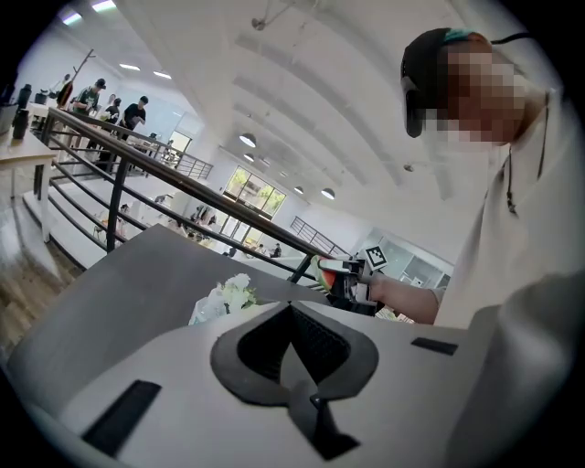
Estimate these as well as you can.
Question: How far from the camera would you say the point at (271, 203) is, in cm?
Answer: ~740.4 centimetres

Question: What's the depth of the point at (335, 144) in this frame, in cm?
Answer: ~363.2 centimetres

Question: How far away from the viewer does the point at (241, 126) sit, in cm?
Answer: ~470.0 centimetres

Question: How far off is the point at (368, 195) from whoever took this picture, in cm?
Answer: ~442.0 centimetres

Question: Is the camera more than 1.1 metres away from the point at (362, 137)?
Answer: Yes

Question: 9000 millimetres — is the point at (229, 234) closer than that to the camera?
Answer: Yes

